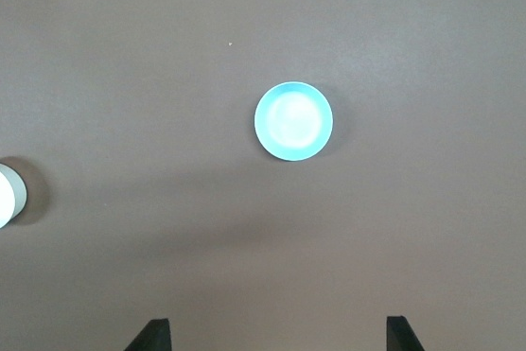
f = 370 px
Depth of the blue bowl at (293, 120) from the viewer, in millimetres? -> 602 mm
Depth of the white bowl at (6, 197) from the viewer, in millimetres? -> 566 mm
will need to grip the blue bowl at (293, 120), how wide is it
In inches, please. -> 5.0 in
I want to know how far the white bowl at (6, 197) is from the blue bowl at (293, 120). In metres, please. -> 0.467 m
